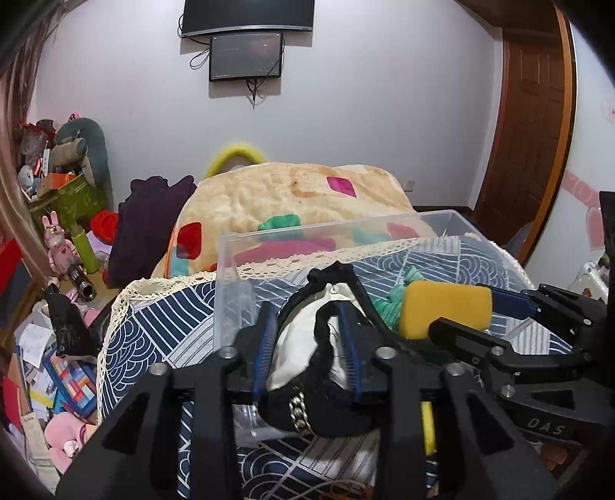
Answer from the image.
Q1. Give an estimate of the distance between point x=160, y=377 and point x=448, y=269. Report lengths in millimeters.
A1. 300 millimeters.

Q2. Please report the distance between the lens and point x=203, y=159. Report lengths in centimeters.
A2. 127.1 centimeters.

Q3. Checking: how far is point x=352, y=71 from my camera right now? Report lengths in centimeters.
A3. 112.8 centimeters.

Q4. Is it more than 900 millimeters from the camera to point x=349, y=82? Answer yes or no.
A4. Yes.

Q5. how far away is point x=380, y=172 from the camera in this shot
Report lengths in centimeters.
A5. 80.5 centimeters.

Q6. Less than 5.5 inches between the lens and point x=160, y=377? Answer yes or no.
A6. Yes.

